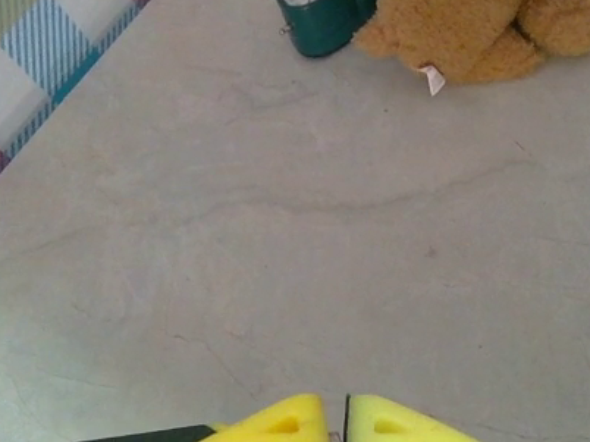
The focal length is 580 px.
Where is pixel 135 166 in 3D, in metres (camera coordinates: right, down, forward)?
(-0.149, -0.051, 0.550)

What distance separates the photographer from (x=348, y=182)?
0.435 meters

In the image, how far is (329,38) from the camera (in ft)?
1.682

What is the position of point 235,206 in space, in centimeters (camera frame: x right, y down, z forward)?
(-4.7, -1.2, 46.9)

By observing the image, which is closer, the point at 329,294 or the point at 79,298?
the point at 329,294

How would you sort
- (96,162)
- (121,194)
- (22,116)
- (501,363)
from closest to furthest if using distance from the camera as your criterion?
(501,363)
(121,194)
(96,162)
(22,116)

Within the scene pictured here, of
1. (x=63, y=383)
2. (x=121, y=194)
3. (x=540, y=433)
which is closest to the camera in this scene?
(x=540, y=433)

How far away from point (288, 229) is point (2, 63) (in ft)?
1.435

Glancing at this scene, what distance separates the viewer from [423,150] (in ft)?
1.388

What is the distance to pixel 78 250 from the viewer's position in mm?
515

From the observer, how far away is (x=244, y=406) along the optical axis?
36.8 centimetres

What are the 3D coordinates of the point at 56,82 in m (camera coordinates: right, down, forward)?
(-0.291, -0.169, 0.716)

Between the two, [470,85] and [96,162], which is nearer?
[470,85]

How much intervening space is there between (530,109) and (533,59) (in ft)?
0.127

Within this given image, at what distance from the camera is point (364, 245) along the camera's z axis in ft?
1.306

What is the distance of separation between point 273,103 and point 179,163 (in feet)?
0.331

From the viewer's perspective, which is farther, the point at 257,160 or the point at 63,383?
the point at 257,160

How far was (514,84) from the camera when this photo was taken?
42.3cm

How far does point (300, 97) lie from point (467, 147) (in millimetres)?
167

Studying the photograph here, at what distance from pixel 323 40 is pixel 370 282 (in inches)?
9.55

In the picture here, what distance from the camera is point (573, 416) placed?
289 millimetres

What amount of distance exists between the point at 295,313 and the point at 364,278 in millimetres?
52

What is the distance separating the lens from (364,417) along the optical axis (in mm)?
82
